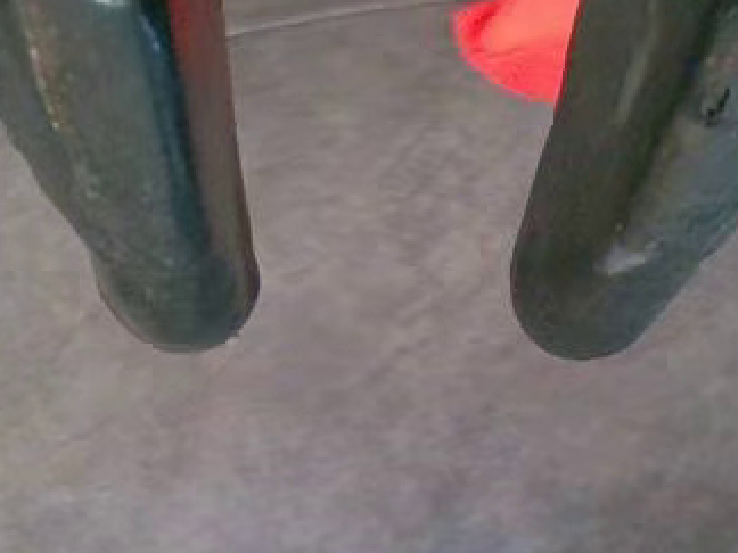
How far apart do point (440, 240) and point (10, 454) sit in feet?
0.64

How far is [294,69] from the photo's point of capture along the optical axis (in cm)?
34.0

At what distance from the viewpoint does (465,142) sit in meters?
0.34

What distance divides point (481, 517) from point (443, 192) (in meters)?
0.16

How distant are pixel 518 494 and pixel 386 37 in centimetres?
20.2

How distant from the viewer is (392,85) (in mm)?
337

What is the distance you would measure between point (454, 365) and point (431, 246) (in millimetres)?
51

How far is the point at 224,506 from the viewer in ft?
1.25

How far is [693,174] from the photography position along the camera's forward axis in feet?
0.21

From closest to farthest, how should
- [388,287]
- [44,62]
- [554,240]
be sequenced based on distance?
[44,62] < [554,240] < [388,287]

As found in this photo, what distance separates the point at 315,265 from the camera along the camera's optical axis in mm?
341

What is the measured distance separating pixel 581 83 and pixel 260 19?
0.942 feet

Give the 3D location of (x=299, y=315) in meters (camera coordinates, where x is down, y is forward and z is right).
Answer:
(0.015, 0.346, -0.027)

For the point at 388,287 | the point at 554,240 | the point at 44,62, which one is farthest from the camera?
the point at 388,287

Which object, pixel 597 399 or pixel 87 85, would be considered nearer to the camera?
pixel 87 85

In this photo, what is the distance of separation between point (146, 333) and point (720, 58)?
6.1 cm

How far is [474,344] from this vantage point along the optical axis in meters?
0.36

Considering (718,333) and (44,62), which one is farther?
(718,333)

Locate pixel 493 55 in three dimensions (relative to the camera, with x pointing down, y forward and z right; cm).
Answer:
(-5.4, 22.7, 3.0)

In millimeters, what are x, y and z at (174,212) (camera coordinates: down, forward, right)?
(-5, 70, -15)

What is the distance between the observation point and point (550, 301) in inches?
3.69

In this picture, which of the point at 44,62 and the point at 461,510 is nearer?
the point at 44,62

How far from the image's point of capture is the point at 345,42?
0.34m
